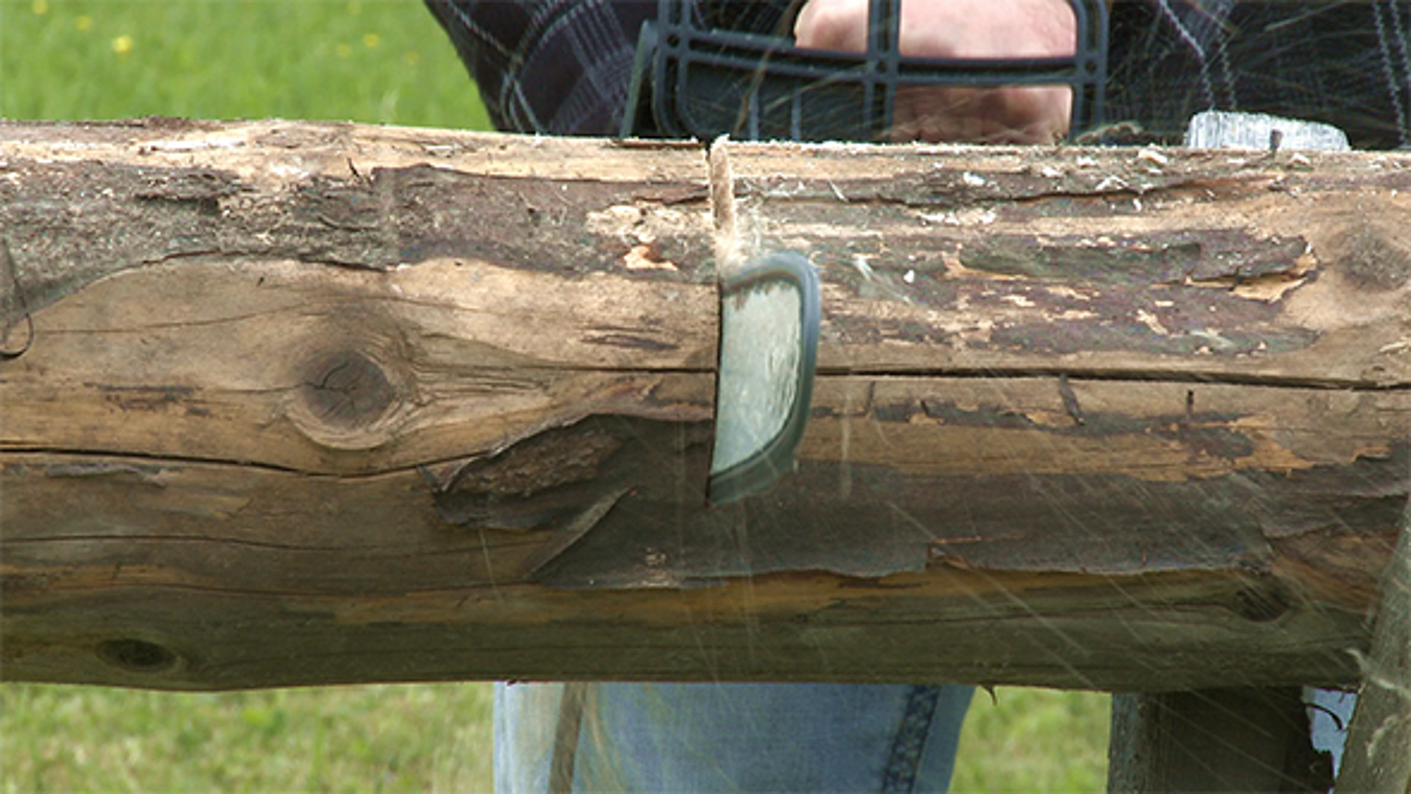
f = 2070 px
Q1. What's the camera depth reading for the wood knot at pixel (347, 400)? [m]
A1. That's 0.903 meters.

Q2. Would the wood knot at pixel (347, 400) go between two walls 0.09 meters apart? Reply YES or NO.
A2. YES

